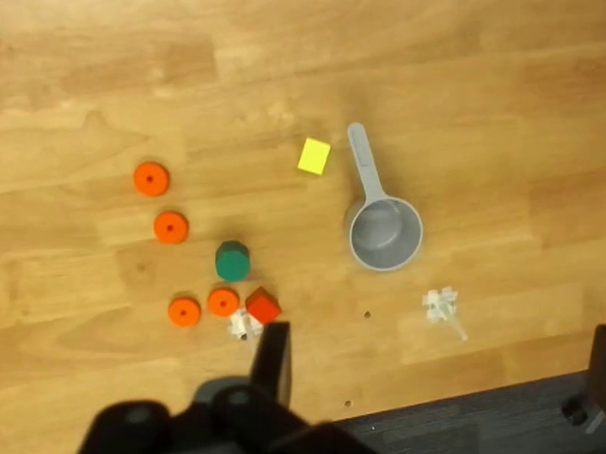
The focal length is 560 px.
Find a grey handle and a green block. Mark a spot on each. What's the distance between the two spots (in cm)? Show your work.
Grey handle: at (375, 193), depth ≈ 61.5 cm
Green block: at (232, 261), depth ≈ 63.0 cm
Gap across the image ≈ 17.5 cm
Depth gap = 63.0 - 61.5 = 1.5 cm
Distance = √(gap across the image² + depth gap²) = √(17.5² + 1.5²) = 17.6 cm
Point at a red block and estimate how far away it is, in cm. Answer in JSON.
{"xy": [262, 308], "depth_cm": 66.2}
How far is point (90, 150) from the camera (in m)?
0.603
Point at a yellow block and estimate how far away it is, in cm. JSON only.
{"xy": [314, 155], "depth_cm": 61.9}
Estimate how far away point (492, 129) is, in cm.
67.5
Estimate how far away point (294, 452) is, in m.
0.091
